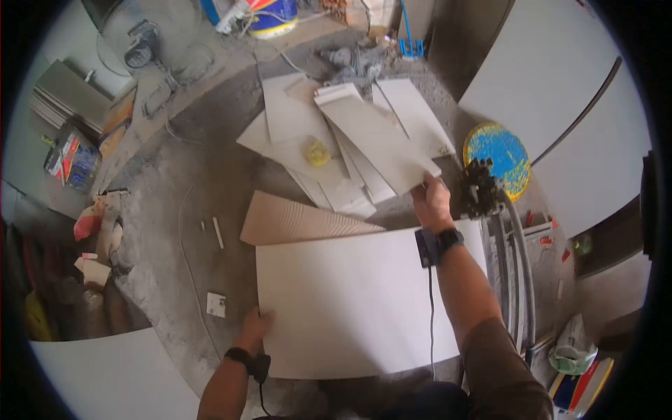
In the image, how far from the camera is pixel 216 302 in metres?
0.53

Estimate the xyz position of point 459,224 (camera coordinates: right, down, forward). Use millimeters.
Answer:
(372, 52, 532)

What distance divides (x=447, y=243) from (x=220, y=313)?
614 mm

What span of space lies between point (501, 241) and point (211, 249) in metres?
0.83

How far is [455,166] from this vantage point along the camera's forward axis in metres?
0.63

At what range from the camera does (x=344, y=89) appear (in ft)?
2.23

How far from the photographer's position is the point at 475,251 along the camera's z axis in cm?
50.5

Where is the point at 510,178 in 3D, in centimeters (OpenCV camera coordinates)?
(62.1, -9.5, 53.8)

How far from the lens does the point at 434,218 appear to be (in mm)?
381

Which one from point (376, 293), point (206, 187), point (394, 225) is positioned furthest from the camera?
point (206, 187)

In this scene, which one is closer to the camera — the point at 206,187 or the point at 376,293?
the point at 376,293

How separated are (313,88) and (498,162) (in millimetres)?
712

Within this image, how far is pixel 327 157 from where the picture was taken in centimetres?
60.7

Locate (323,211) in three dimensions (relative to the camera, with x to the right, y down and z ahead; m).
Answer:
(-0.015, 0.016, 0.596)

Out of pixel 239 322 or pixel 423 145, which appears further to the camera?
pixel 423 145

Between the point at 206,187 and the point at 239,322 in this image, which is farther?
the point at 206,187

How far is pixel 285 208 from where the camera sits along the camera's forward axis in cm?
59.1

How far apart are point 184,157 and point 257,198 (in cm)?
41.4

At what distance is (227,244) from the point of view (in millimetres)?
597

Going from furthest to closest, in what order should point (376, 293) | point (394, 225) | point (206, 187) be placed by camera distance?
point (206, 187) → point (394, 225) → point (376, 293)

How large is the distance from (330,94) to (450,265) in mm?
628

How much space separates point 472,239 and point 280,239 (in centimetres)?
54.6

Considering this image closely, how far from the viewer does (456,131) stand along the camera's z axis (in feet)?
2.17
